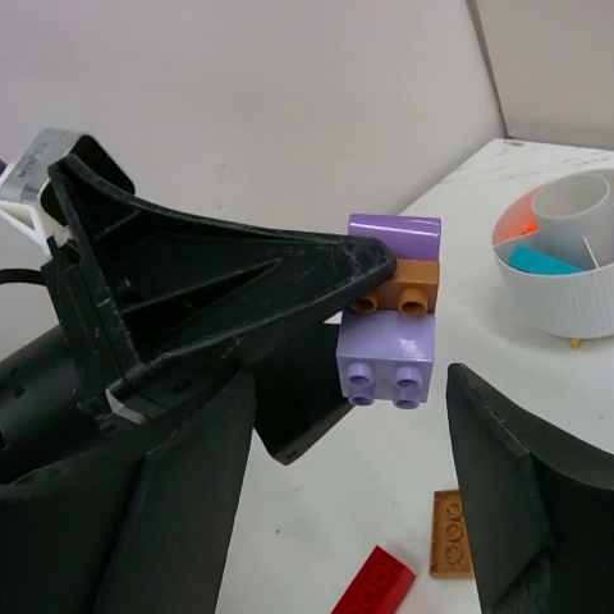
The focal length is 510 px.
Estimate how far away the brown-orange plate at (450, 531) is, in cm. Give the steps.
Physical size ≈ 6.4 cm
Edge pixels: (452, 490), (452, 578)
Size in the image = 578 - 490 = 88 px
Distance = focal length * physical size / size in the image = 510 * 6.4 / 88 = 37.1 cm
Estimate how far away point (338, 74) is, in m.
0.665
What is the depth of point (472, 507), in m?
0.113
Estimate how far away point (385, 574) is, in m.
0.361
